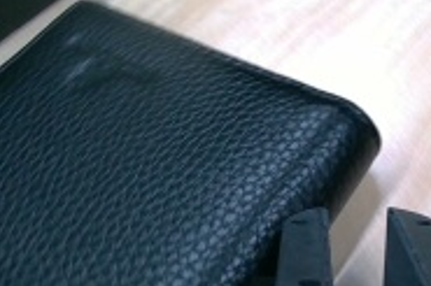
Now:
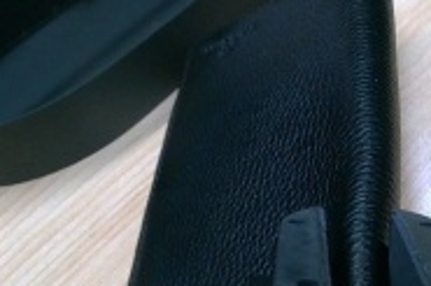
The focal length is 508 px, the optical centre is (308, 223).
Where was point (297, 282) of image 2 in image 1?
on the gripper
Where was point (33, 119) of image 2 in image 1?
out of view
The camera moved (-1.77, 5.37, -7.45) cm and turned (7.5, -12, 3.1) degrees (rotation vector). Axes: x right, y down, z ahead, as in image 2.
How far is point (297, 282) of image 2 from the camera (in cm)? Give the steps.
Same point in image 1: it moves with the camera, so can't triangulate
Depth by eye ≈ 7.9 cm
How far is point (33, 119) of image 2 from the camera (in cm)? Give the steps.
Same point in image 1: out of view, so can't triangulate
Depth by eye ≈ 20.8 cm
